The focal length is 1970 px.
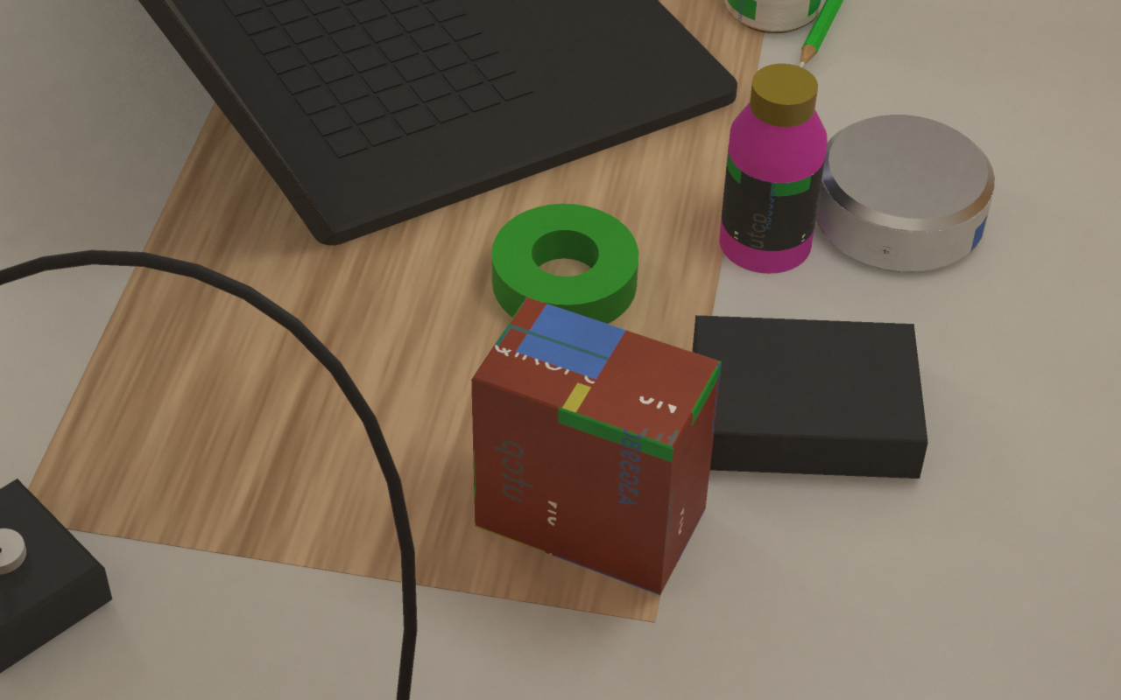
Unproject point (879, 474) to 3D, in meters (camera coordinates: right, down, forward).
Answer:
(0.140, 0.055, 0.860)

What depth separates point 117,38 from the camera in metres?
1.070

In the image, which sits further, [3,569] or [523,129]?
[523,129]

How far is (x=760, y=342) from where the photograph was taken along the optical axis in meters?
0.882

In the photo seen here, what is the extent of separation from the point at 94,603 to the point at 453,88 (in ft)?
1.164

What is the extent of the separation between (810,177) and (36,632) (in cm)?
39.9

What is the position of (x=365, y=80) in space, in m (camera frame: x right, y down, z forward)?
(-0.102, -0.141, 1.027)

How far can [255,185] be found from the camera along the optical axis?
988 millimetres

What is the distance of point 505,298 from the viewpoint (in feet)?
3.028

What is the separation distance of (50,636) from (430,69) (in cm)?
38.3

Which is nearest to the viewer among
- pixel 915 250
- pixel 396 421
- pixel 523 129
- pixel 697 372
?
pixel 697 372

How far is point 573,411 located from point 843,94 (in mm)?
360

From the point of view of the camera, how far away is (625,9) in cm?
107.5

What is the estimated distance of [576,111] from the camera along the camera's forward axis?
1.014 m

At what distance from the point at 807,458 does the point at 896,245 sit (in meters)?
0.137

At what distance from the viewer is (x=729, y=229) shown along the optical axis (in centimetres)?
94.4

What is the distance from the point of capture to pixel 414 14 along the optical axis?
3.501 feet

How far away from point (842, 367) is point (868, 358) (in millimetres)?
14

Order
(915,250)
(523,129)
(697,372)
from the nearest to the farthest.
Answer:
(697,372) < (915,250) < (523,129)

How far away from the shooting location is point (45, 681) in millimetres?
783

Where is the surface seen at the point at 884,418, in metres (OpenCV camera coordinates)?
(0.141, 0.030, 0.852)

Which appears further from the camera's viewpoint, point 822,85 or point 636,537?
point 822,85
